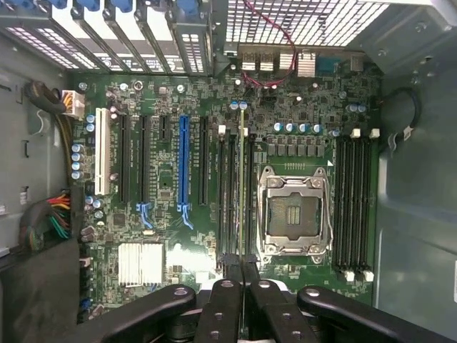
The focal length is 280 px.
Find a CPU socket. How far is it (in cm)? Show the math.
Pixel: (294, 226)
Edge pixels: (294, 254), (296, 177)
Size in the image = √((296 - 294)² + (254 - 177)²) = 77 px
True size ≈ 8.2 cm
Depth = focal length × true size / size in the image = 280 × 8.2 / 77 = 29.8 cm
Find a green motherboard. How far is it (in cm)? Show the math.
Pixel: (150, 239)
Edge pixels: (85, 192), (375, 185)
Size in the image = √((375 - 85)² + (192 - 185)²) = 290 px
True size ≈ 30.5 cm
Depth = focal length × true size / size in the image = 280 × 30.5 / 290 = 29.4 cm
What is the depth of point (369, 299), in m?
0.305
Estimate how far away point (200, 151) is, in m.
0.291
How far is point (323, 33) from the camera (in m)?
0.234
